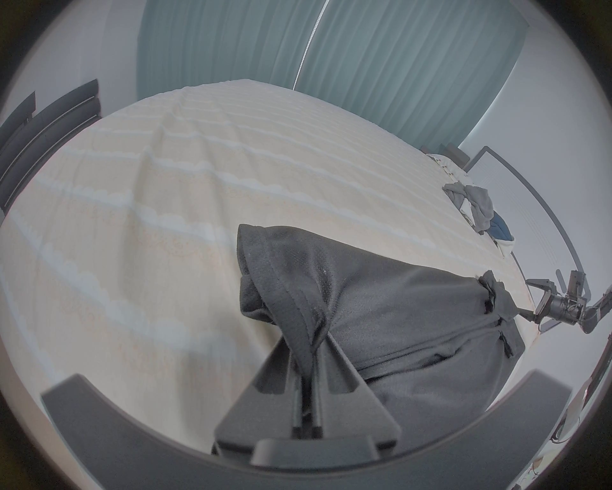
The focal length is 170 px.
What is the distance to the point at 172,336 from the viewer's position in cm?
6.9

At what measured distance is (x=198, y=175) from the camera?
146mm

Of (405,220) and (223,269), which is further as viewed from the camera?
(405,220)

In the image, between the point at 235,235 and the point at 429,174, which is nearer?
the point at 235,235

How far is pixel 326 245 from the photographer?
0.145 meters

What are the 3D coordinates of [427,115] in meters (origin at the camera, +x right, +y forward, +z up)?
(1.108, 1.021, 1.172)

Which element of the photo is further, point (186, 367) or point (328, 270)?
point (328, 270)

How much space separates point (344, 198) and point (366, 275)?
10.5 centimetres

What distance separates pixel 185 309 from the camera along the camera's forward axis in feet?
0.265

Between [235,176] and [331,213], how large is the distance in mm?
112

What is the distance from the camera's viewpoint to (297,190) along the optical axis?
0.598 ft

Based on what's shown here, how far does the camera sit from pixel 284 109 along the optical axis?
15.59 inches

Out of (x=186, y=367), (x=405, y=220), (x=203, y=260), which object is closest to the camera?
(x=186, y=367)

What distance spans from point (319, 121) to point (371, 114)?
114.3cm

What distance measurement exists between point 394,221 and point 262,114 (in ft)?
1.200

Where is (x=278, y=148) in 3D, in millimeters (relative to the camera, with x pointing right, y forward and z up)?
(-40, 227, 146)

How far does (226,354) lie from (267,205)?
126 mm

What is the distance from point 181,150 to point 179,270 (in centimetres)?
16.8

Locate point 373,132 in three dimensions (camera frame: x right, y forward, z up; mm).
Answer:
(327, 654, 535)

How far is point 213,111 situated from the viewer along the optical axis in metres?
0.260

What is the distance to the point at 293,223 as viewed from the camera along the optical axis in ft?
0.499

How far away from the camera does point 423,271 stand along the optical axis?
0.180 metres

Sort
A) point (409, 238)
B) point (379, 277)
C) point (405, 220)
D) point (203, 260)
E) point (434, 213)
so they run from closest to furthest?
point (203, 260) → point (379, 277) → point (409, 238) → point (405, 220) → point (434, 213)
